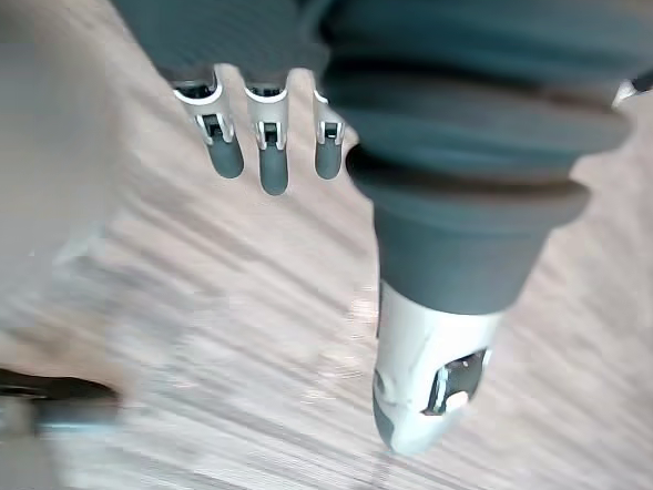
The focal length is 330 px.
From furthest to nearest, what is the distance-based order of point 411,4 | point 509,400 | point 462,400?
point 509,400, point 462,400, point 411,4

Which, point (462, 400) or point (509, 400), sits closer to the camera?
point (462, 400)

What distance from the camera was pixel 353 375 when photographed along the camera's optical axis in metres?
0.71

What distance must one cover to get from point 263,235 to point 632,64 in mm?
585

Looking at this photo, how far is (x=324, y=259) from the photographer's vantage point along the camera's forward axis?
665 mm

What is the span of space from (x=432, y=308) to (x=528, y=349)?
1.04 metres

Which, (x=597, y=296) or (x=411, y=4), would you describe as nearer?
(x=411, y=4)

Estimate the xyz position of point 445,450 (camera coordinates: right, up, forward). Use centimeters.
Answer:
(29.1, -50.5, 82.8)

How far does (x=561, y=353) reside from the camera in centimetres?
100.1

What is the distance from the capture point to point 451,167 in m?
0.06

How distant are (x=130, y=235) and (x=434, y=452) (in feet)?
2.69

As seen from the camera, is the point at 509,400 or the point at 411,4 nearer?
the point at 411,4

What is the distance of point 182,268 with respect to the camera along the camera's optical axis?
0.56 m

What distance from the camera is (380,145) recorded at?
0.202ft

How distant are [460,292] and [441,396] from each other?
0.157ft

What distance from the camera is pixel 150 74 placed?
528mm

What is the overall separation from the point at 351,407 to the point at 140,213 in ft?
1.82

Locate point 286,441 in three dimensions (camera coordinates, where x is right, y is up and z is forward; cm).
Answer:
(-7.8, -38.0, 65.2)

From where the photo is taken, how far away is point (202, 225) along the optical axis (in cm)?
56.9

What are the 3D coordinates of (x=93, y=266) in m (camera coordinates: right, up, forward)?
(-0.351, -0.032, 0.510)

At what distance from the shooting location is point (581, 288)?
1056 mm

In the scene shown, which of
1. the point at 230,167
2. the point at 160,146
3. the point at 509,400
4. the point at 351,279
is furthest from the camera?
the point at 509,400

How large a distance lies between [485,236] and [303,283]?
592 mm
